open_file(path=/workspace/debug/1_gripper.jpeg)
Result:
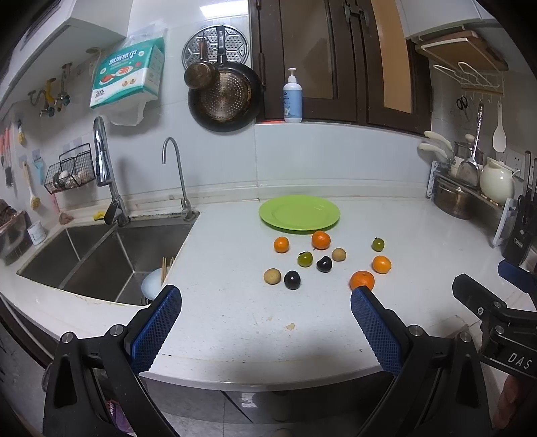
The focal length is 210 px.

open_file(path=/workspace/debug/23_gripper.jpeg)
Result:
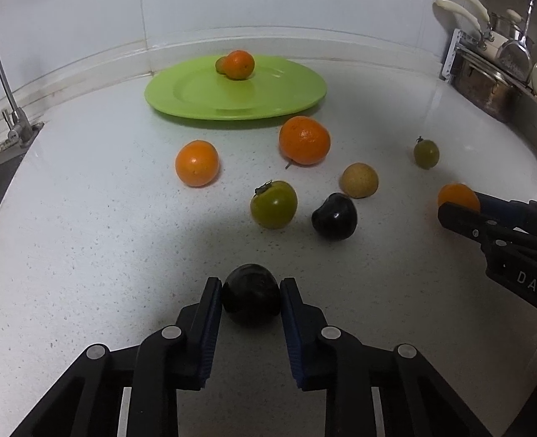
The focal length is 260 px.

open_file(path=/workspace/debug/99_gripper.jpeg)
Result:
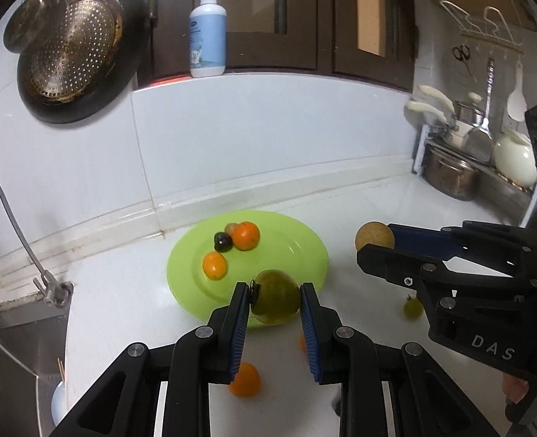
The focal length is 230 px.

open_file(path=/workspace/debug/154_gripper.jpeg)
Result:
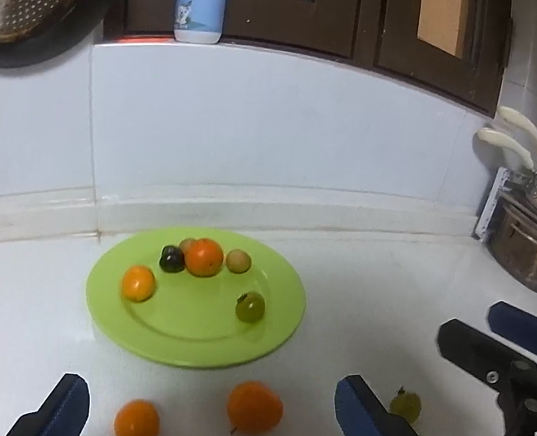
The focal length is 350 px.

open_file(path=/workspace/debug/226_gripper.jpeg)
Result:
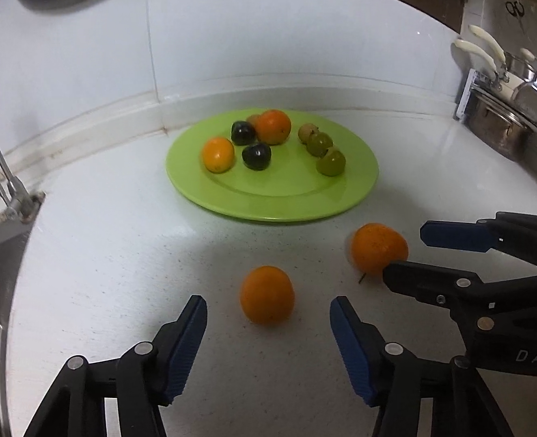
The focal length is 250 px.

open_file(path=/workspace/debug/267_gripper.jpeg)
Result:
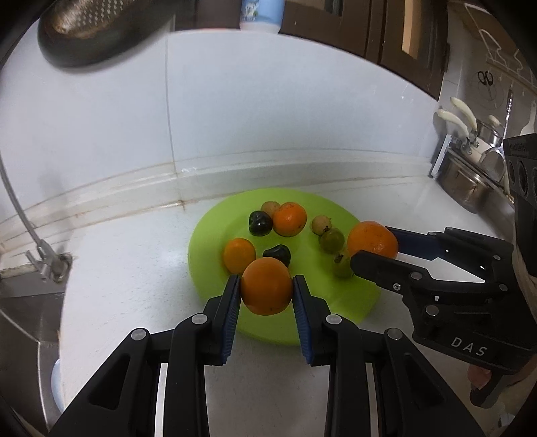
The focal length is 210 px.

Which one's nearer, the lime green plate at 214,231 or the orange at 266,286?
orange
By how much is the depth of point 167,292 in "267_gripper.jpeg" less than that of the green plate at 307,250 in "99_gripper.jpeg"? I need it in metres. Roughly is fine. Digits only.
0.13
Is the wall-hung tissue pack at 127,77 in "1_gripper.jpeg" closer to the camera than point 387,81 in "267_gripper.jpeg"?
no
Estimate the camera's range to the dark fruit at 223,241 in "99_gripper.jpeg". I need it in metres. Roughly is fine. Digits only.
0.32
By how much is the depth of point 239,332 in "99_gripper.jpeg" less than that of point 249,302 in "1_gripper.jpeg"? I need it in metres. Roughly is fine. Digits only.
0.22
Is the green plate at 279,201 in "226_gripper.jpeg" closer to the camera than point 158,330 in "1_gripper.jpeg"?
no
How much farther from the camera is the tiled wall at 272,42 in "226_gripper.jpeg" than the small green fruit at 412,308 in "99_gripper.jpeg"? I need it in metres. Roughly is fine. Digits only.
0.08
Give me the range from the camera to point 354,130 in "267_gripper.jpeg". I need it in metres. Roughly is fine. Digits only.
0.33
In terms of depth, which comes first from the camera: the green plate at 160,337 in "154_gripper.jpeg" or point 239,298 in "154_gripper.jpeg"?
green plate at 160,337 in "154_gripper.jpeg"
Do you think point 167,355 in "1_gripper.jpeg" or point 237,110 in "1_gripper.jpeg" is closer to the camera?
point 167,355 in "1_gripper.jpeg"
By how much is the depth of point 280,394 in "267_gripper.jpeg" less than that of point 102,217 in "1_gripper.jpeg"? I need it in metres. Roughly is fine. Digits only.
0.51
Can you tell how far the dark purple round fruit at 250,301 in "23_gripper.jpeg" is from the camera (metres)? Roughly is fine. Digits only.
0.10
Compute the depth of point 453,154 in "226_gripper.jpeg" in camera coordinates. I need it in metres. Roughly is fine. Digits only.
0.34
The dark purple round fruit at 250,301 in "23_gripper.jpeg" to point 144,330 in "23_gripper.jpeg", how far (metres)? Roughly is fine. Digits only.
0.06
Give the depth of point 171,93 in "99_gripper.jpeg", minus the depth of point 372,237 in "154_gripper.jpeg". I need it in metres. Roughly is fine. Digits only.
-0.27
